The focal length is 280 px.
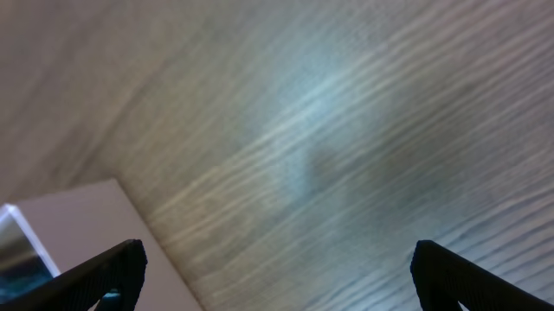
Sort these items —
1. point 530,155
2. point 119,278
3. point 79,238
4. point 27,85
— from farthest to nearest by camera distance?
point 27,85
point 79,238
point 530,155
point 119,278

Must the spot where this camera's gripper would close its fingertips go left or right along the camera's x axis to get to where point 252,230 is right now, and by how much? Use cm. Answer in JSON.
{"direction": "left", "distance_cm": 2.2}

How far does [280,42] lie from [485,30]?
16.2cm

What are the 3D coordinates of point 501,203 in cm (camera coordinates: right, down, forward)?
(18.2, 3.9, 22.2)

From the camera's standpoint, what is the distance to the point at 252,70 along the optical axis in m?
0.266

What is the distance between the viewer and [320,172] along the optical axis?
0.849 feet

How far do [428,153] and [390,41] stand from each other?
0.323ft

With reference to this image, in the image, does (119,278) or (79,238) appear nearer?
(119,278)

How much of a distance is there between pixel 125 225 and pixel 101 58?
18.8cm

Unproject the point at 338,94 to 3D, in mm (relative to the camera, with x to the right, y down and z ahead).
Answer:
(56, -53, 247)

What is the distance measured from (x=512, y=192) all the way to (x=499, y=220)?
0.081 feet

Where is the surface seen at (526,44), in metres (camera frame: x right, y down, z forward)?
(0.187, -0.082, 0.207)

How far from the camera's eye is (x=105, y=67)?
0.311 meters

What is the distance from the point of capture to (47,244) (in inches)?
8.81

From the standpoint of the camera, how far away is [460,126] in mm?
224

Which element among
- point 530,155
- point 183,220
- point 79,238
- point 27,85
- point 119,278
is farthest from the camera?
point 27,85

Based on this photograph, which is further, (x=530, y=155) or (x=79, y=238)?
(x=79, y=238)

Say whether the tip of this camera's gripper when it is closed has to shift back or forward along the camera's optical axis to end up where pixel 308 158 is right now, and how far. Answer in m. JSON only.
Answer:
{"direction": "forward", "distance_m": 0.166}

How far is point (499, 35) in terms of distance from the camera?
211 mm

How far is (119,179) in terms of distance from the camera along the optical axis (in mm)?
323

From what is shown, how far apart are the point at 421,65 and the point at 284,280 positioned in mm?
233

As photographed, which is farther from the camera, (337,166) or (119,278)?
(337,166)

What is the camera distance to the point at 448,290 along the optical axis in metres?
0.075

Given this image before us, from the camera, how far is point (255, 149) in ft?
0.898

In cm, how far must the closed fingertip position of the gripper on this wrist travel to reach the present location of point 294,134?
17.6

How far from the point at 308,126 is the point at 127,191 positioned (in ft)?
0.723

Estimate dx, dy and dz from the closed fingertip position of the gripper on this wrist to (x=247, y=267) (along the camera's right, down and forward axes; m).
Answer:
(-0.028, 0.082, 0.195)
